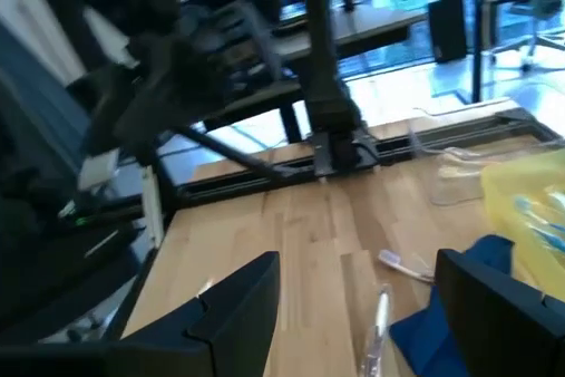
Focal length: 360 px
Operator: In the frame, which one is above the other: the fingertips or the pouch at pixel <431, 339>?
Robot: the fingertips
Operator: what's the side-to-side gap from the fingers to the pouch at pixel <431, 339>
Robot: 97 mm to the right
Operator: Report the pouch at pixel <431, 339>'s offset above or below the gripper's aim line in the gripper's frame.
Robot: 216 mm down
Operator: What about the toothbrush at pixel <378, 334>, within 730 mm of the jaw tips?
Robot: yes
